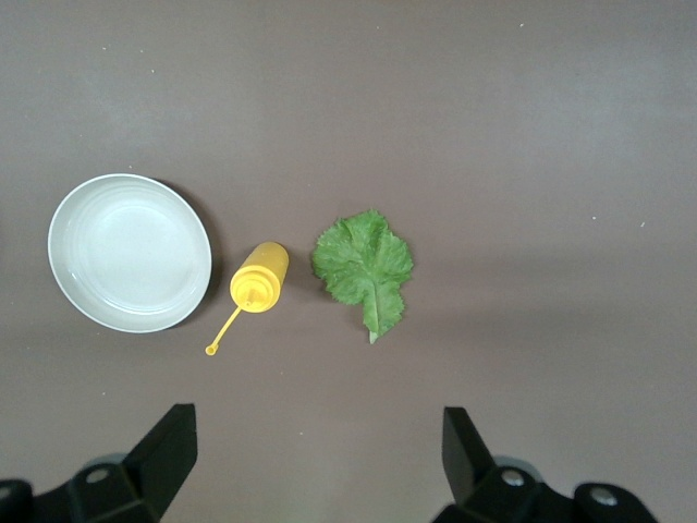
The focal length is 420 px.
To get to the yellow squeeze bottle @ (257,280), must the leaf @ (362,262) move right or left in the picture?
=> left
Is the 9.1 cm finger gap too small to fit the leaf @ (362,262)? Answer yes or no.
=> yes
